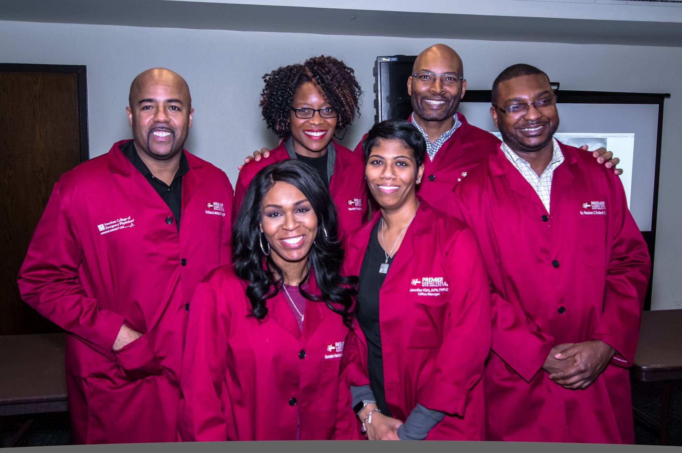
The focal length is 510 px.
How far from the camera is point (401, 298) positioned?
6.00 ft

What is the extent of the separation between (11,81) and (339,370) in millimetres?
4009

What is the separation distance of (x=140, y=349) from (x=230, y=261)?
541 mm

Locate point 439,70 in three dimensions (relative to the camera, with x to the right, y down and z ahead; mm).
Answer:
(510, -812, 2654)

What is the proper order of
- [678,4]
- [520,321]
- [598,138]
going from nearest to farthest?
[520,321] → [678,4] → [598,138]

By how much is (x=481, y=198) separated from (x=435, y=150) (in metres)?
0.61

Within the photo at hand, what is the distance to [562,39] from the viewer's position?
4.86 m

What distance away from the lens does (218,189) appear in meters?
2.31

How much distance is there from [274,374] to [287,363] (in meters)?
0.06

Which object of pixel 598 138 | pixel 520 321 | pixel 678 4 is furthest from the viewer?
pixel 598 138

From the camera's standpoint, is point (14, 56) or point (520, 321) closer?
point (520, 321)

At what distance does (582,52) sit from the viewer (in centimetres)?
503

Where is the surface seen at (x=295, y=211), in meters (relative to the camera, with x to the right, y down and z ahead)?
(-0.17, -0.05, 1.85)

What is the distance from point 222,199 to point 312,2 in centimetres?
214

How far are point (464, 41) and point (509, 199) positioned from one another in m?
3.15

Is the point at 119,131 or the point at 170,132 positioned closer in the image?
the point at 170,132

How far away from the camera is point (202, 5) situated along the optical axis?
3.73m

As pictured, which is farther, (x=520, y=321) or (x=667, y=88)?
(x=667, y=88)

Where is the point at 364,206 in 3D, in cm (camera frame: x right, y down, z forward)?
(13, -11, 277)

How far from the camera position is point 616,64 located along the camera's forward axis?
5105 millimetres

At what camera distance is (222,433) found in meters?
1.67

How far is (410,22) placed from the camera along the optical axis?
4.20 meters

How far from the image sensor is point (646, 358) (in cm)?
261
